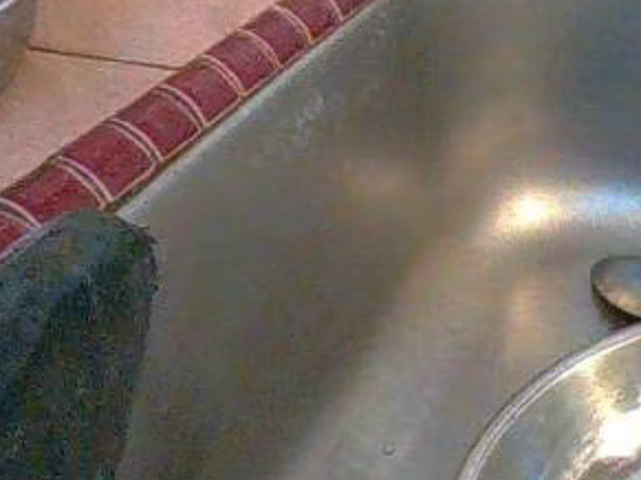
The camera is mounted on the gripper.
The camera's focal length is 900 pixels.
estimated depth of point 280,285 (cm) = 28
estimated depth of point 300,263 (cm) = 29
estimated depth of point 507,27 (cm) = 35
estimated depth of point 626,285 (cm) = 36
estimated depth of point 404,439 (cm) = 32
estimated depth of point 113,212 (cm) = 22
